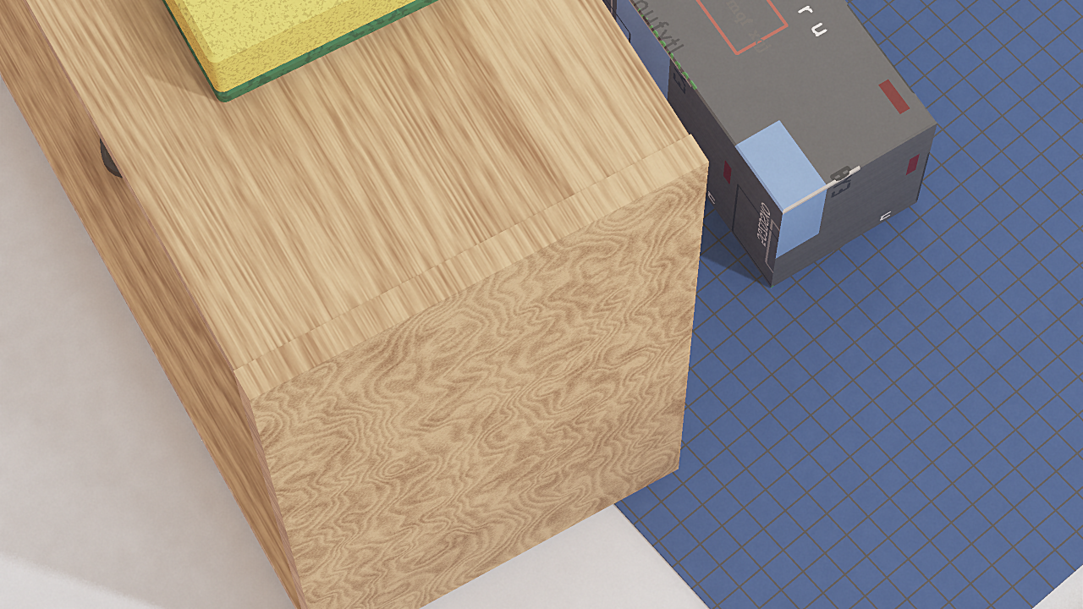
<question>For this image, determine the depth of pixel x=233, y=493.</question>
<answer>approx. 115.3 centimeters</answer>
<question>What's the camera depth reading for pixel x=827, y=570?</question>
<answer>approx. 115.0 centimeters</answer>
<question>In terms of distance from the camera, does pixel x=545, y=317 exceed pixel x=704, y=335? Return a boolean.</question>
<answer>false</answer>
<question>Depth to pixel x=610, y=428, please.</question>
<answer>approx. 107.9 centimeters</answer>
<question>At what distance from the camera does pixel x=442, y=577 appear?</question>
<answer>approx. 112.7 centimeters</answer>
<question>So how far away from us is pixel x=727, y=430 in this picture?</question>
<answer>approx. 117.2 centimeters</answer>
